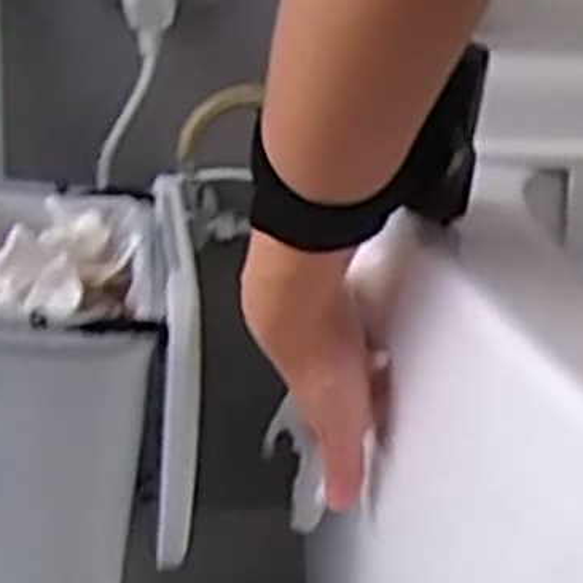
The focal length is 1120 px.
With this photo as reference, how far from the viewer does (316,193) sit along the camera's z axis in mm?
393

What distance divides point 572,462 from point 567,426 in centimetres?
1.9

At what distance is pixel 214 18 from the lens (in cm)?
80.5

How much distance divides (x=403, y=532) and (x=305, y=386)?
124 millimetres

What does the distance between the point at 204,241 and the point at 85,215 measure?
14.7cm

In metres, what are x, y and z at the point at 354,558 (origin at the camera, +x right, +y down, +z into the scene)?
(0.033, 0.139, 0.574)

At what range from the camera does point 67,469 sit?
1.792 feet

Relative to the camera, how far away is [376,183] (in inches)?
15.62

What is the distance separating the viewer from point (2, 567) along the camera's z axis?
0.555 m

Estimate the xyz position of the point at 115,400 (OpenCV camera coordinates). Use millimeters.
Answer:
(-84, 53, 535)

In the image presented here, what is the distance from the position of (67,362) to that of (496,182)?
0.220 m

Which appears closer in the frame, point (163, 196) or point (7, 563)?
point (7, 563)

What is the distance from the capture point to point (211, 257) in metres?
0.802

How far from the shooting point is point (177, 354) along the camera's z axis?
1.751 ft

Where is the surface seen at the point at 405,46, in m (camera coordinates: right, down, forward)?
(0.034, -0.071, 0.336)

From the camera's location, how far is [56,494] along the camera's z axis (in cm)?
55.0

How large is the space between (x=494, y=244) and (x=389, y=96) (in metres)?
0.222

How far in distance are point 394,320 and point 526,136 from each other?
12.5cm

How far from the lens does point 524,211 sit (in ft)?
1.815
